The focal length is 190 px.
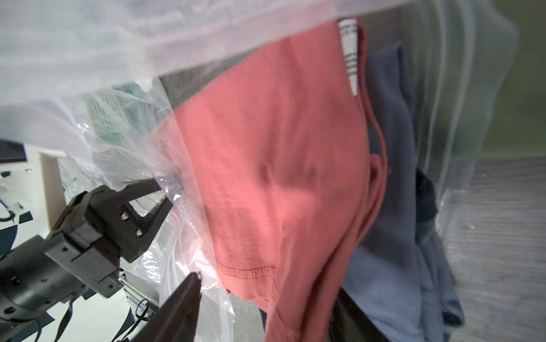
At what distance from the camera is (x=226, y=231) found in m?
0.163

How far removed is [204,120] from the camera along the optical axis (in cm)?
14.8

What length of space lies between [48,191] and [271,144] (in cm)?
16.7

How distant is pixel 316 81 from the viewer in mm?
95

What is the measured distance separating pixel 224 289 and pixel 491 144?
0.216 metres

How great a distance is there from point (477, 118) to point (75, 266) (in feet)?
0.847

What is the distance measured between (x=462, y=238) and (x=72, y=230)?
0.251 metres

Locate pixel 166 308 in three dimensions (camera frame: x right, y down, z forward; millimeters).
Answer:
(-38, 48, 73)

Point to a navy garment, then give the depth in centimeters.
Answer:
[393,183], 9.7 centimeters

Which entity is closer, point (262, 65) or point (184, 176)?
point (262, 65)

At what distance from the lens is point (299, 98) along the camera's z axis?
0.100 meters

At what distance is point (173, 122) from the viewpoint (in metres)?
0.174

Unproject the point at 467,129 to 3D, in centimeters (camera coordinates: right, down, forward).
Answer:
(10.1, -2.0, 9.6)

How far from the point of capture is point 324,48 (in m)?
0.091

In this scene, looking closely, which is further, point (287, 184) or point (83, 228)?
point (83, 228)

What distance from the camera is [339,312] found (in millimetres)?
76

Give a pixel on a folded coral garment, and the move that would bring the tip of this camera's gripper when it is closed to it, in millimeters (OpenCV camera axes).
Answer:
(280, 162), offset (8, -56, 18)

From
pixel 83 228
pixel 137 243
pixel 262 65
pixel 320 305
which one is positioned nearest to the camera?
pixel 320 305

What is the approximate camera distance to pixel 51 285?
0.485ft
